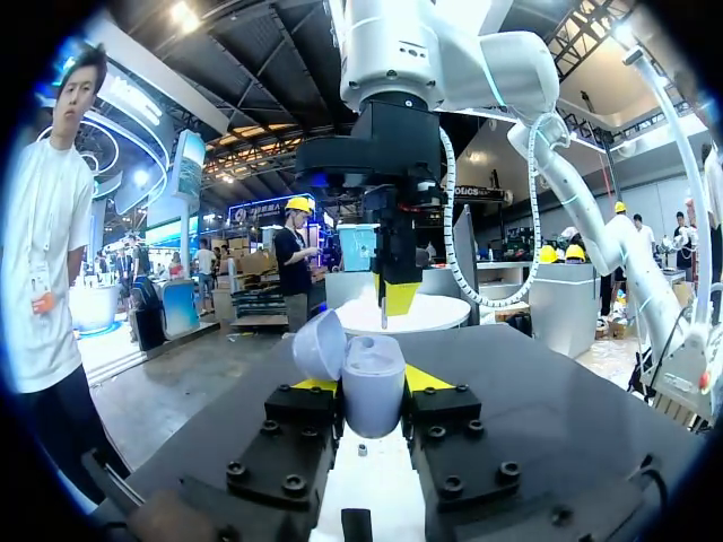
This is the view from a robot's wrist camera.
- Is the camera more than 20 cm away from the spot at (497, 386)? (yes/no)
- yes
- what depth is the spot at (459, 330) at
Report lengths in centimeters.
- That's 64.6 cm.
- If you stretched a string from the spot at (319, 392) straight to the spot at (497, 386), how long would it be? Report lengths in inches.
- That's roughly 13.9 in.
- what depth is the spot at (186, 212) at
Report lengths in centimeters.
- Somewhere near 266.5 cm.
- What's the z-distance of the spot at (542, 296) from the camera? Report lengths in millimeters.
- The camera is 1785 mm from the spot at (542, 296).
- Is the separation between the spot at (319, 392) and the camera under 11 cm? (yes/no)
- yes
